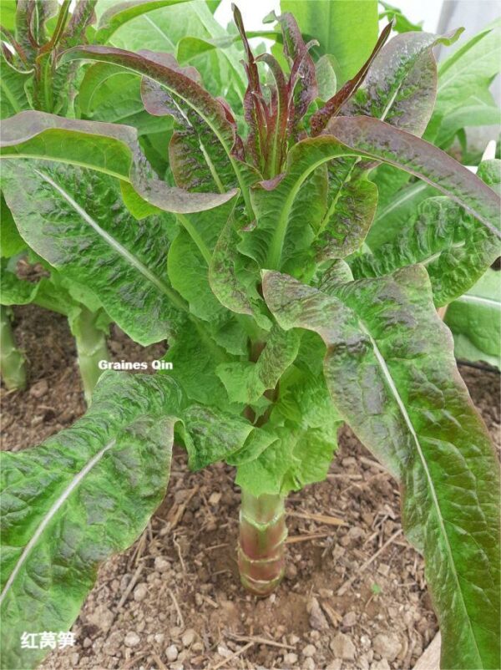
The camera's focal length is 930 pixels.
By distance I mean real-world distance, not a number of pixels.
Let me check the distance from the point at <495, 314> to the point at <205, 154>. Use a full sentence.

The vector from the point at <495, 314> to the point at <205, 154> has a length of 51 centimetres.

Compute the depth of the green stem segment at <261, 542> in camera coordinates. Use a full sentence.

The green stem segment at <261, 542> is at a depth of 87 centimetres.

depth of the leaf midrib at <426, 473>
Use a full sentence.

Measured from the camera, the leaf midrib at <426, 473> is 56 centimetres away.

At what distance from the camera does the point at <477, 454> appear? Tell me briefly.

The scene depth at the point at <477, 454> is 56 centimetres.

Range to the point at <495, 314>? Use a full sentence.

The point at <495, 314> appears at a camera distance of 105 centimetres.

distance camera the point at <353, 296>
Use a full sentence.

Along the camera's viewing axis, the point at <353, 296> is 62 centimetres out.

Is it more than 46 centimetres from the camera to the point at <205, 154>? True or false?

true

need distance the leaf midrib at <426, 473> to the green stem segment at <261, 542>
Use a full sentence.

Going straight from the leaf midrib at <426, 473> to the green stem segment at <261, 542> covers 34 centimetres.

